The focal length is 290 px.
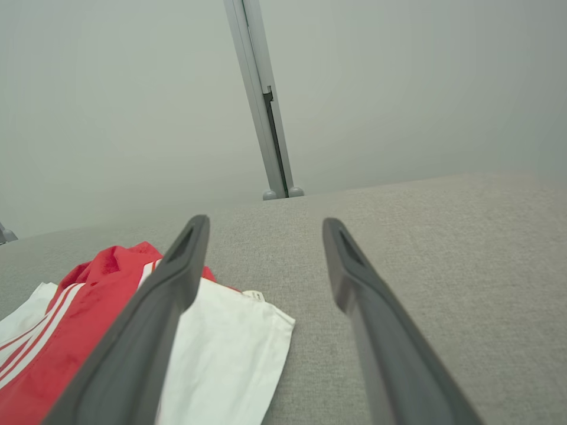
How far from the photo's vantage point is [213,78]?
0.642 m

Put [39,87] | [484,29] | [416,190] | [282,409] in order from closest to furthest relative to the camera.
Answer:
[282,409] < [416,190] < [484,29] < [39,87]

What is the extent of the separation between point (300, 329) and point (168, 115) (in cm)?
64.1

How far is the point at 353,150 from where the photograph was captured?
697 millimetres

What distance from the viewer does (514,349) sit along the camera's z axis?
201 millimetres

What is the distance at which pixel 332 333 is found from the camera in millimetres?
232

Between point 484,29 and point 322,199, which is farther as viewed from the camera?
point 484,29

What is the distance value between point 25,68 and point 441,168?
1.054 meters

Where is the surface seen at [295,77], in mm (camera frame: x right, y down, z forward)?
(26, -294, 626)

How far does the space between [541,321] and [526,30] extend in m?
0.596

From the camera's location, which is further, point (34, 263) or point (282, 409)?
point (34, 263)

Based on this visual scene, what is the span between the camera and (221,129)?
701mm

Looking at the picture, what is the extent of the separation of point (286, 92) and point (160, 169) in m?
0.398

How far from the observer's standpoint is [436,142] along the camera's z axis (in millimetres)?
665

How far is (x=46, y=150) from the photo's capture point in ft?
2.556

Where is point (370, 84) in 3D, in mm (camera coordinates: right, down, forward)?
(185, -273, 618)

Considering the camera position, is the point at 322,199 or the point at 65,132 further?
the point at 65,132

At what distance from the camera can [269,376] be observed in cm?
19.5

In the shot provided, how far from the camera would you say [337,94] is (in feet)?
2.083

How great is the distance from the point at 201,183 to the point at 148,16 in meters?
0.396

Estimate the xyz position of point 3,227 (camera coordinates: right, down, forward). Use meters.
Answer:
(-1.000, 0.054, 0.955)

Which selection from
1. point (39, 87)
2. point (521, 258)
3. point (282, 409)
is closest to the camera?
point (282, 409)

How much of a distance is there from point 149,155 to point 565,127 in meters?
0.971
